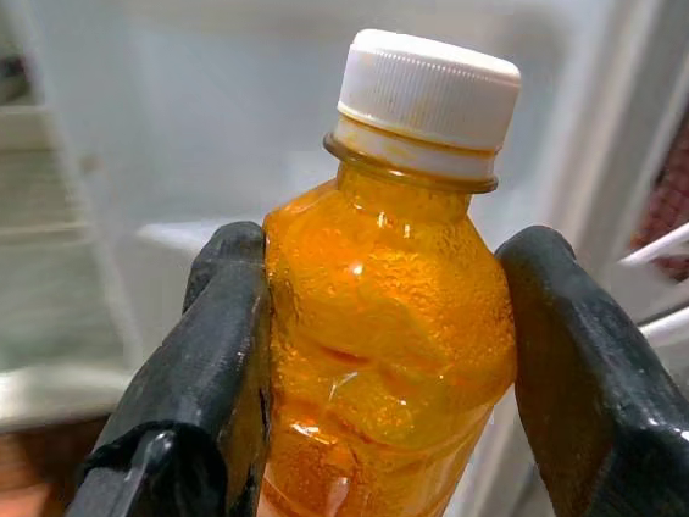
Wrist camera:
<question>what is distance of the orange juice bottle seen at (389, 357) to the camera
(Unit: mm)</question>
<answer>around 76 mm</answer>
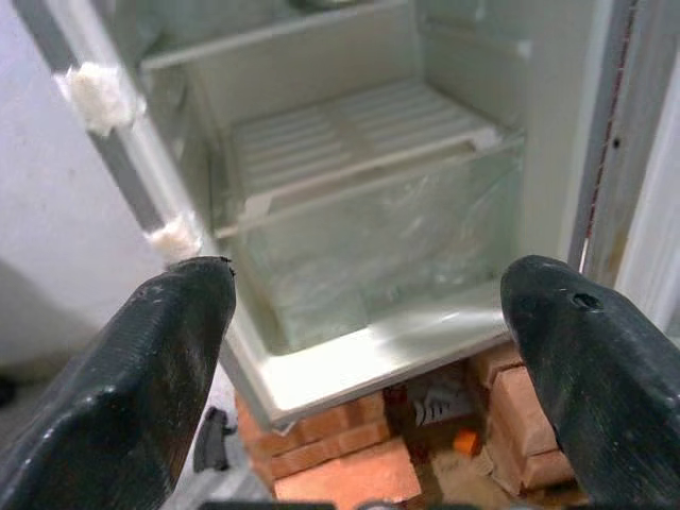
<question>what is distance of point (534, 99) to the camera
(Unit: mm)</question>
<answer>around 475 mm</answer>
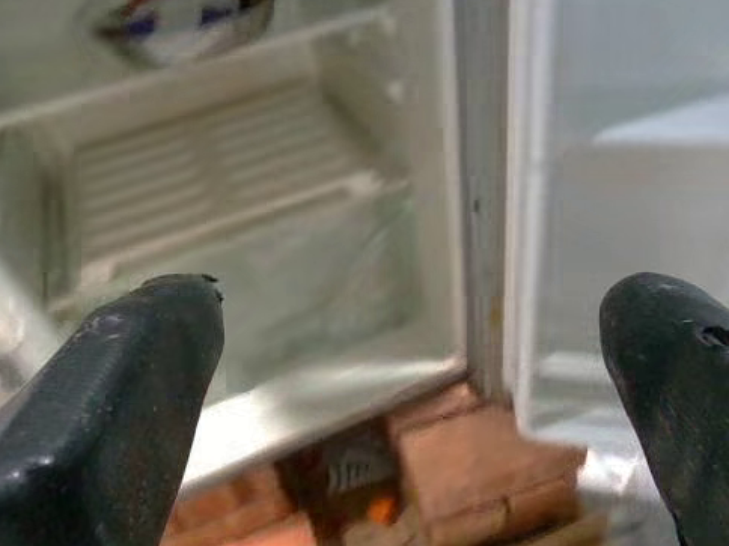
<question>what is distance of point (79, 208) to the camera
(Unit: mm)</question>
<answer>around 661 mm</answer>
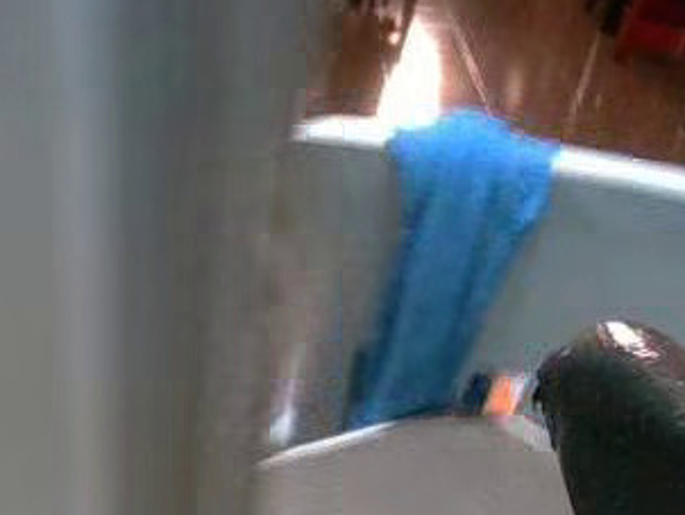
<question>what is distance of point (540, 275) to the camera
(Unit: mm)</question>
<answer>around 708 mm</answer>
